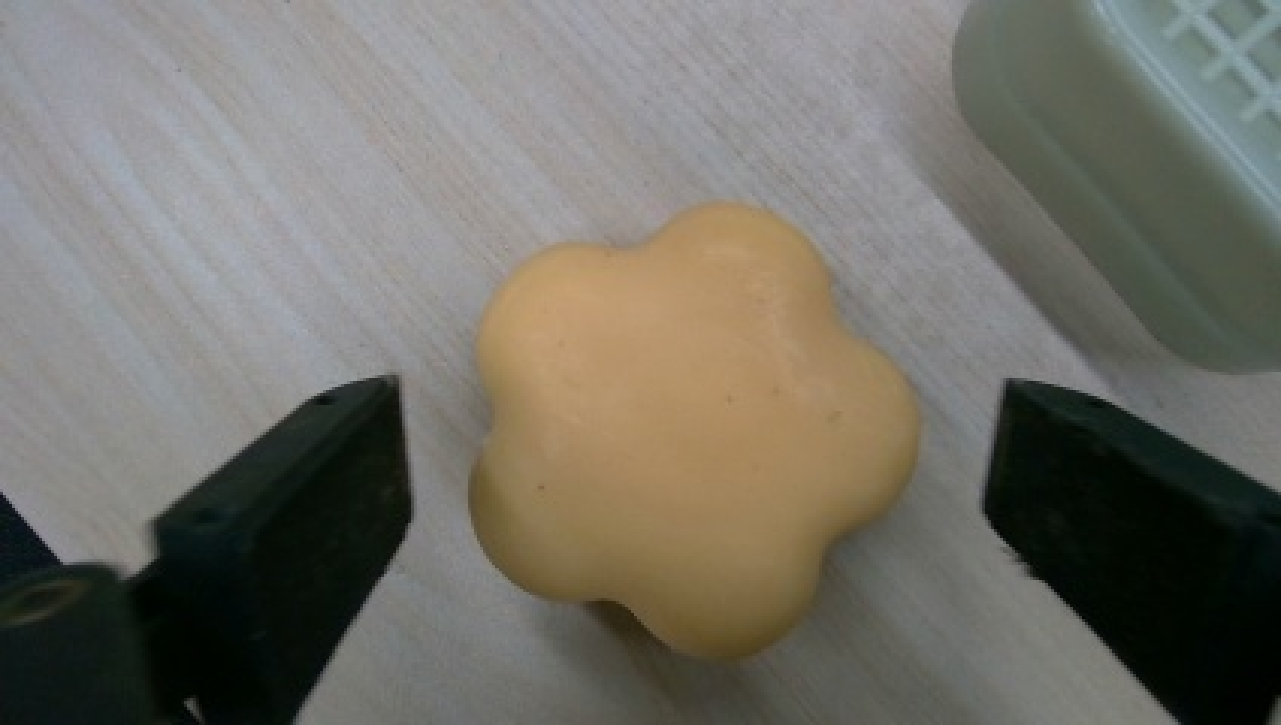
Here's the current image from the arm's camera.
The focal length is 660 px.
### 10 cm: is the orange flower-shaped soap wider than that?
no

